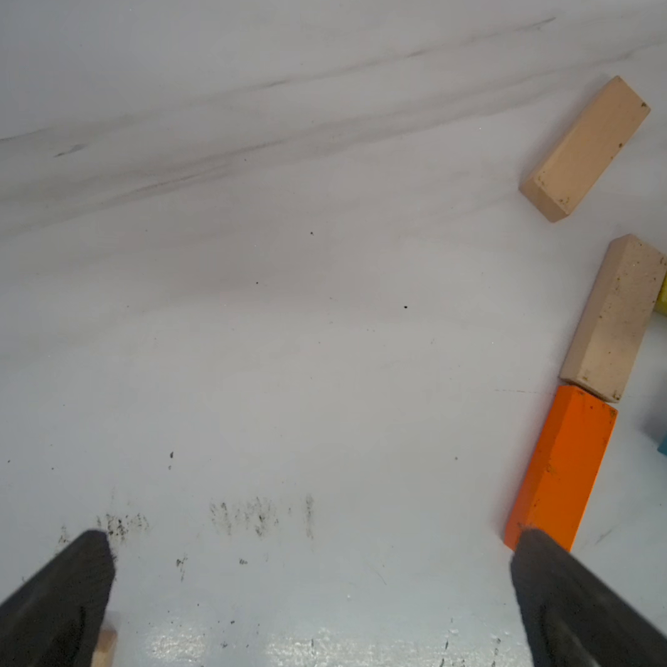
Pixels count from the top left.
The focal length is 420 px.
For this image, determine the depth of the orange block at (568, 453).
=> roughly 22.3 centimeters
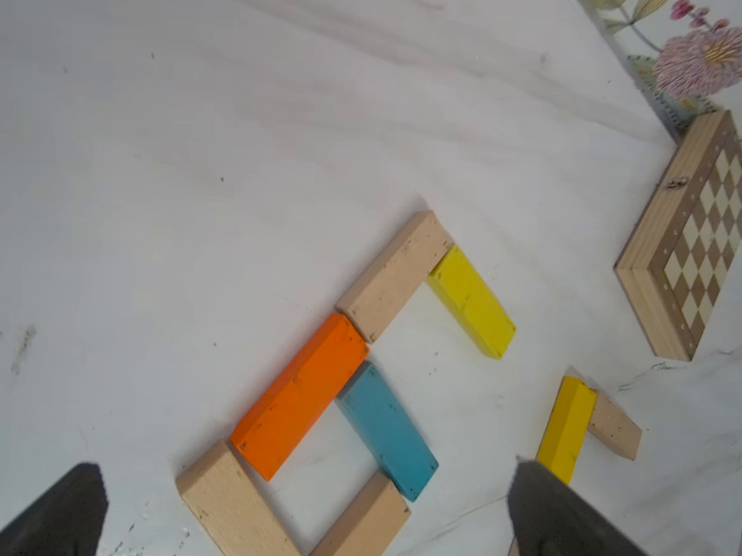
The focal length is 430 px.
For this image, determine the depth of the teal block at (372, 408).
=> roughly 25.4 centimeters
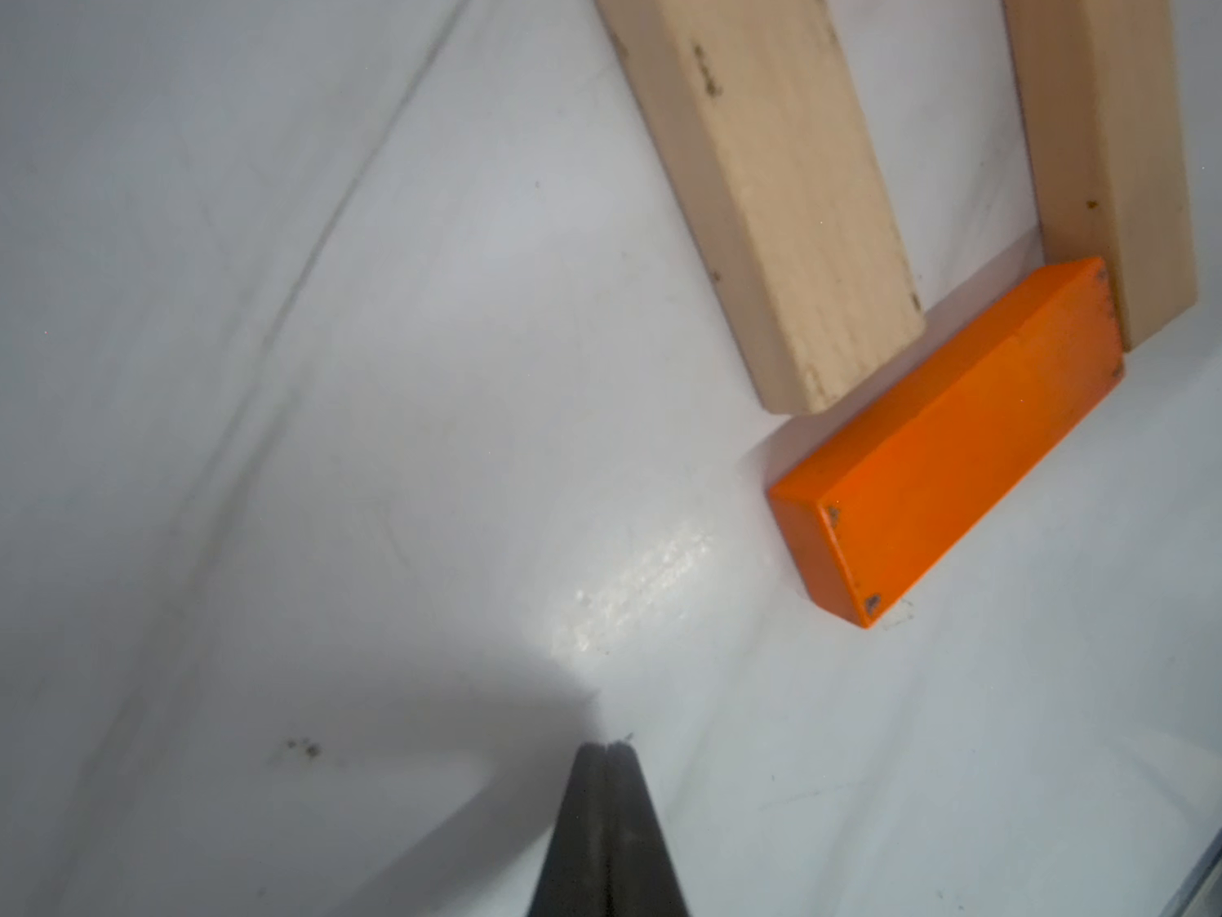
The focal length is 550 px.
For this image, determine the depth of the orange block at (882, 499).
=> roughly 10.1 centimeters
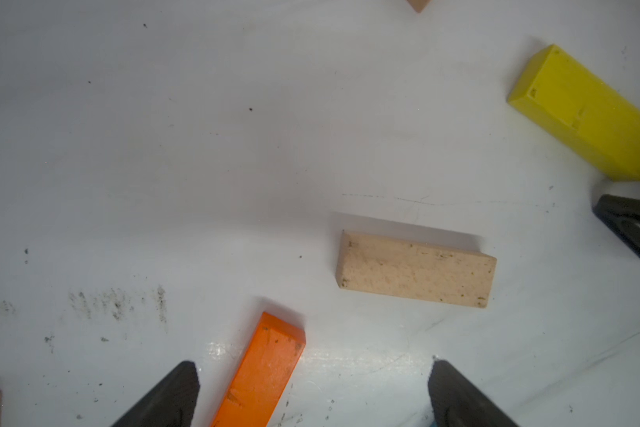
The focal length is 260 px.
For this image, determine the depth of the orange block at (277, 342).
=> roughly 14.7 centimeters
